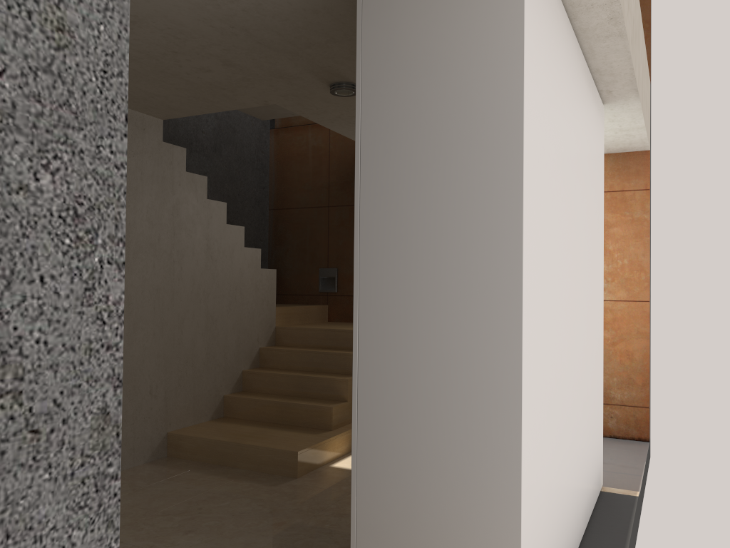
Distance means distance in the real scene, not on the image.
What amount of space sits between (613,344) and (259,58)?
156 inches

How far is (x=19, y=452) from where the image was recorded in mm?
236

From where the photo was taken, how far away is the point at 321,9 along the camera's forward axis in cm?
279

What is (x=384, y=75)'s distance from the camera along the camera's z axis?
222 cm

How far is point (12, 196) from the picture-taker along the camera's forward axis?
0.23 metres

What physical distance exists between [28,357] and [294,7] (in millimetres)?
2804

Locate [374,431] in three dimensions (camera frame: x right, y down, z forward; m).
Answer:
(0.03, 0.55, 2.21)

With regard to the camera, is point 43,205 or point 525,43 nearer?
point 43,205

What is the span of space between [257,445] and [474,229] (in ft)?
9.43

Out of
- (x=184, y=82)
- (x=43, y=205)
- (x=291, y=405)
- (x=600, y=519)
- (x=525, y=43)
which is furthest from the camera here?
(x=291, y=405)

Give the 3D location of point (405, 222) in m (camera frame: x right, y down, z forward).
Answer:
(0.14, -0.18, 2.17)

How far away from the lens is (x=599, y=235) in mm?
3902

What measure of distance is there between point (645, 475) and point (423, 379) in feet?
11.4

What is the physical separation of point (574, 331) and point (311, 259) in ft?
14.3

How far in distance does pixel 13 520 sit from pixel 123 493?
13.4ft

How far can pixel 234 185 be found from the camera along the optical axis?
6.70m

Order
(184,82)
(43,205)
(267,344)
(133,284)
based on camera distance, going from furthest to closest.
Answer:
1. (267,344)
2. (133,284)
3. (184,82)
4. (43,205)

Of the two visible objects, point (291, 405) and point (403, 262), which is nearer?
point (403, 262)

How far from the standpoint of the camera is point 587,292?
3.39m

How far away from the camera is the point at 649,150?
5505 millimetres

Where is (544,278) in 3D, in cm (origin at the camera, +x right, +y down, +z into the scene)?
(65, 2, 231)

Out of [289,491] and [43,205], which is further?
[289,491]

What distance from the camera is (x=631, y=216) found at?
555cm
